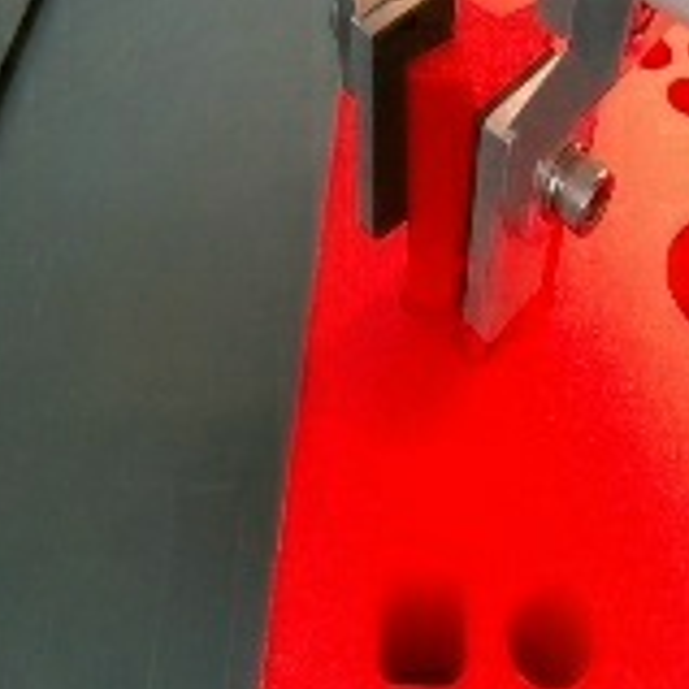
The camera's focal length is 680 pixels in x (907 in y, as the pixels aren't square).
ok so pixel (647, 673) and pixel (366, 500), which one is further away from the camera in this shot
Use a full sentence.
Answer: Looking at pixel (647, 673) and pixel (366, 500), the one further back is pixel (366, 500).
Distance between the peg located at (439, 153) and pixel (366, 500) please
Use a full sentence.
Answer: The distance from the peg located at (439, 153) to pixel (366, 500) is 2.3 inches.
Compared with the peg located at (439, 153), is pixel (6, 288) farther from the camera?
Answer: Yes.
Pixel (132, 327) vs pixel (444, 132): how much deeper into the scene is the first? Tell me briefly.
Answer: Depth-wise, pixel (132, 327) exceeds pixel (444, 132) by 4.3 inches.
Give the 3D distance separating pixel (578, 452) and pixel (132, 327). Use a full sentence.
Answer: The vector from pixel (578, 452) to pixel (132, 327) has a length of 6.4 inches.
